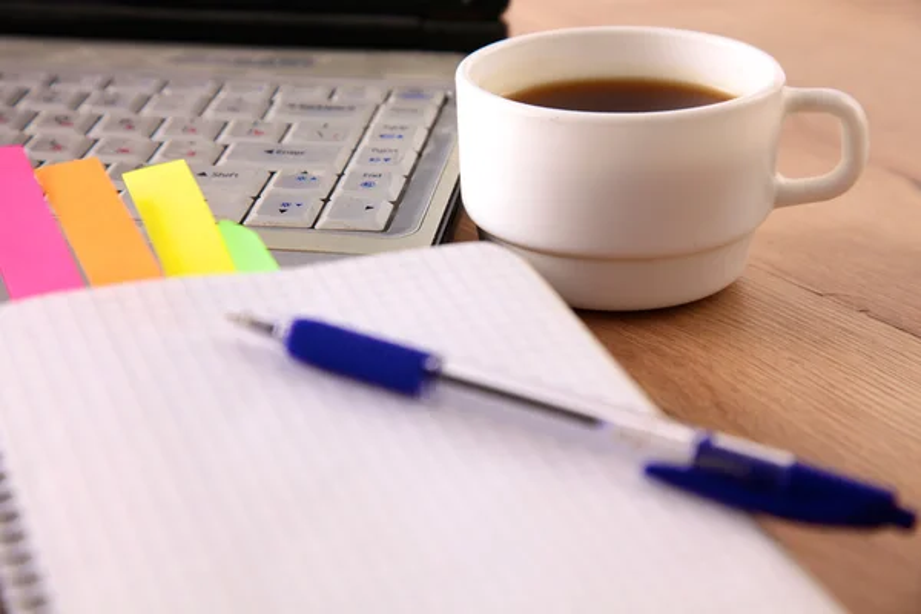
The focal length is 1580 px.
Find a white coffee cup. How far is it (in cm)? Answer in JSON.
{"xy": [637, 161], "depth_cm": 36.7}
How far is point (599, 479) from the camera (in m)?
0.29
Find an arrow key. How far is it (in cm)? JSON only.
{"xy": [284, 211], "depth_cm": 42.1}
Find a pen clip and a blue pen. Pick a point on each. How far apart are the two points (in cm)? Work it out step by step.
Pen clip: at (782, 498), depth ≈ 28.6 cm
Blue pen: at (640, 430), depth ≈ 29.8 cm
Gap across the image ≈ 2.7 cm
Depth gap = 29.8 − 28.6 = 1.2 cm
Straight-line distance = √(gap across the image² + depth gap²) = √(2.7² + 1.2²) = 3.0 cm
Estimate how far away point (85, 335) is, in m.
0.32
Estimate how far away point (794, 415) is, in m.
0.35
